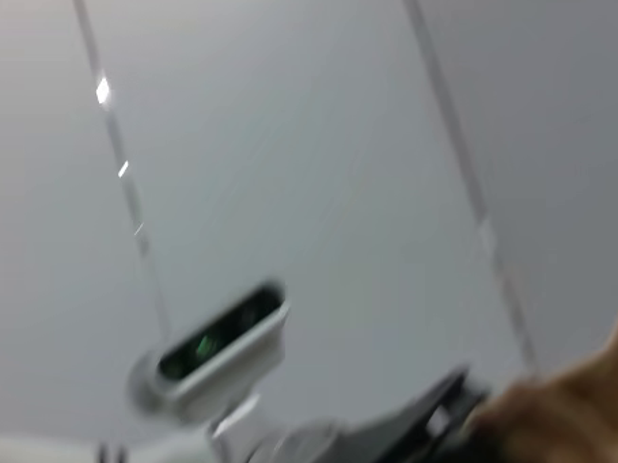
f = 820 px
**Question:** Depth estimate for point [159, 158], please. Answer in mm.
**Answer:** 910 millimeters

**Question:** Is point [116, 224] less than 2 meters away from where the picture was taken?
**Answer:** yes

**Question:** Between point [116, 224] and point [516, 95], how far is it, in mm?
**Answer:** 458 millimeters

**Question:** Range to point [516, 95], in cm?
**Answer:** 91.0 centimeters

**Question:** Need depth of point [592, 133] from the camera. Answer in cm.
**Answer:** 81.8 centimeters

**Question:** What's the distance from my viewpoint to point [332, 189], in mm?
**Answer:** 955 millimeters

